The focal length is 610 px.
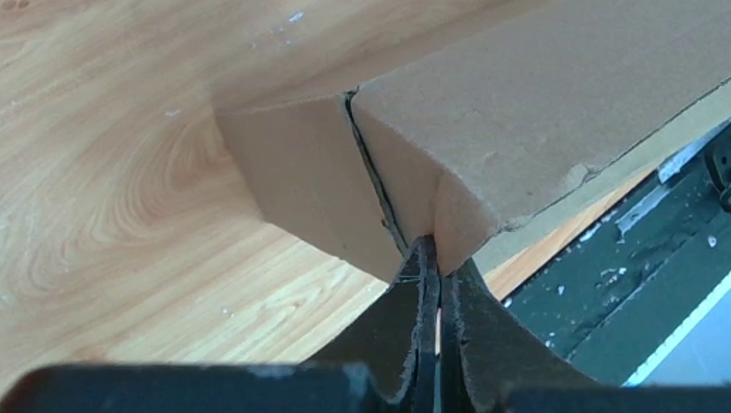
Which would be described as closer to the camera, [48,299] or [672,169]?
[48,299]

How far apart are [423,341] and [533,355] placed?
0.055 feet

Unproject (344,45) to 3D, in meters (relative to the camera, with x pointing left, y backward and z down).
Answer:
(0.011, -0.334, -0.088)

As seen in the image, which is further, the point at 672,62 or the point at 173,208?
the point at 173,208

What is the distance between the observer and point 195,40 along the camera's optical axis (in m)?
0.31

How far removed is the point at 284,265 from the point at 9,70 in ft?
0.50

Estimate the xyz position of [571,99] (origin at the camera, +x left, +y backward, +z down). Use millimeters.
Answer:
(-48, -136, -25)

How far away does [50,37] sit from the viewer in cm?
28.4

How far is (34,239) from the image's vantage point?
0.29 meters

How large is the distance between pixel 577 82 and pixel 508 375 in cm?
9.1

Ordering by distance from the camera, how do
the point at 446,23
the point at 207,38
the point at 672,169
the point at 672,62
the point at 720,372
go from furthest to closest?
the point at 720,372 → the point at 672,169 → the point at 446,23 → the point at 207,38 → the point at 672,62

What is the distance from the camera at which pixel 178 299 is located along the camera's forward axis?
317 mm

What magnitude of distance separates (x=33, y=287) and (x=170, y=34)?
0.427ft

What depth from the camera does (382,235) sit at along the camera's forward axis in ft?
0.56

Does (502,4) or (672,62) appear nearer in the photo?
(672,62)

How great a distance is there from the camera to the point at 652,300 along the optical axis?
1.428 feet

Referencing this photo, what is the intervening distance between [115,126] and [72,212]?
0.04 metres

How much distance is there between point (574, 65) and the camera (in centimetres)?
14.8

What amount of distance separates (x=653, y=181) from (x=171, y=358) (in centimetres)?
34.0

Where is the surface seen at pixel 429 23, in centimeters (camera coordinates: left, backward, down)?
(-3.8, -35.1, -10.7)

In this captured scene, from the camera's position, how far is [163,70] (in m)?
0.30

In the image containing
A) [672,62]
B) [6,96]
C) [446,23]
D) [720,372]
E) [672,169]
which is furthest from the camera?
[720,372]

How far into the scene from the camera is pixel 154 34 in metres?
0.30
